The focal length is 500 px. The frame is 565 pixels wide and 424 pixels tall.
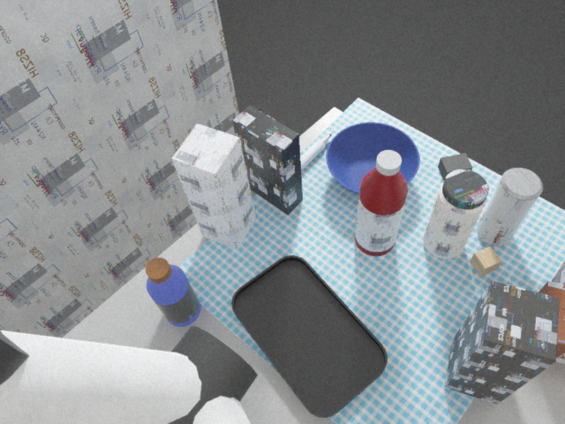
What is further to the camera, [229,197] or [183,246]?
[183,246]

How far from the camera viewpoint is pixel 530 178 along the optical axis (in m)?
0.67

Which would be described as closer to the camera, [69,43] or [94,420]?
[94,420]

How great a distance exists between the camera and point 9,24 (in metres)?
0.75

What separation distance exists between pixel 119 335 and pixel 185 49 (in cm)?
59.8

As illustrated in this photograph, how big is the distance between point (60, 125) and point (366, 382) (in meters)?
0.69

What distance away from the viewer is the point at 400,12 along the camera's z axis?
2.28m

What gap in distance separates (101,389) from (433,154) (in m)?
0.66

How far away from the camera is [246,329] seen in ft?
2.33

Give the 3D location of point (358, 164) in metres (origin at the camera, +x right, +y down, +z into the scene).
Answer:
(0.131, -0.081, 0.862)

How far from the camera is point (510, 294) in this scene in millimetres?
522

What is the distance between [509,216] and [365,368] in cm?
28.7

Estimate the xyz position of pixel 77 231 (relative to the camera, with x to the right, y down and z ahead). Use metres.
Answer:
(-0.452, 0.044, 1.107)

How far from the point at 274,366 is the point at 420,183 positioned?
386mm

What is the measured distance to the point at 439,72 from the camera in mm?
2061

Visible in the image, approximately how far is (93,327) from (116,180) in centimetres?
44.3

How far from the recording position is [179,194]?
130.7 centimetres

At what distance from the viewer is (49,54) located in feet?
2.70

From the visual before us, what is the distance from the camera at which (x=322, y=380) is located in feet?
2.21

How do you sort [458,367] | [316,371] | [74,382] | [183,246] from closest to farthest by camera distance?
[74,382] < [458,367] < [316,371] < [183,246]

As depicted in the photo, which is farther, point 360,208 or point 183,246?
point 183,246

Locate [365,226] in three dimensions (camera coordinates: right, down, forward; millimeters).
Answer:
(118, 21, 712)

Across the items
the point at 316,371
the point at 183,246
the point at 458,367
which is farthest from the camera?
the point at 183,246
